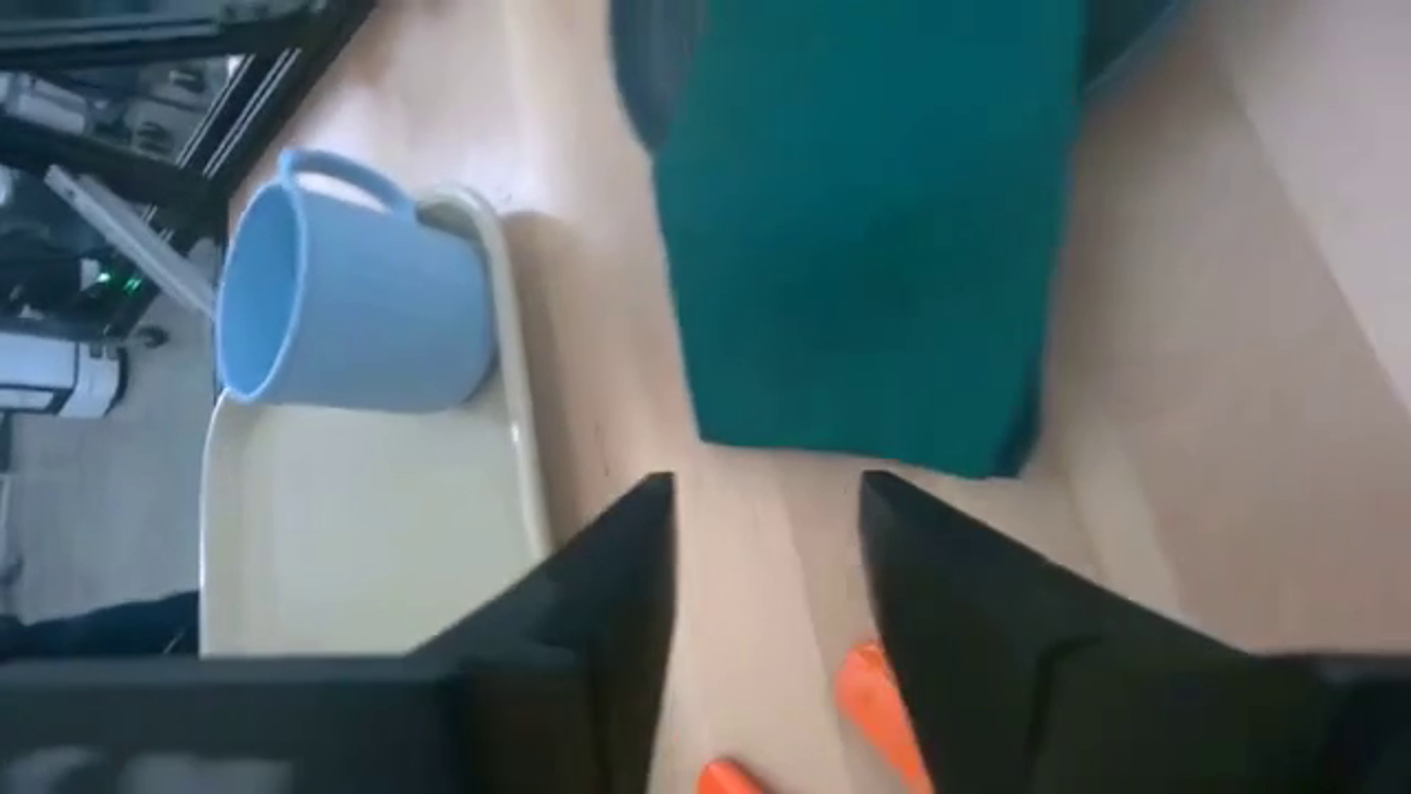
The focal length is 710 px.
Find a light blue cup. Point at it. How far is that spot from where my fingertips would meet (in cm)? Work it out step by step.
Where the fingertips would meet: at (772, 512), depth ≈ 10.9 cm
Light blue cup: at (356, 318), depth ≈ 26.2 cm
Ahead = object depth - fingertip depth = 26.2 - 10.9 = 15.3 cm
Right of the fingertips ≈ -13.9 cm
Down from the fingertips ≈ -4.5 cm
Straight-line distance = sqrt(ahead^2 + right^2 + down^2) = sqrt(15.3^2 + (-13.9)^2 + (-4.5)^2) = 21.2 cm
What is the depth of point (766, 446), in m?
0.219
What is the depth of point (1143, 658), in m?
0.055
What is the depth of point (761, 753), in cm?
21.4
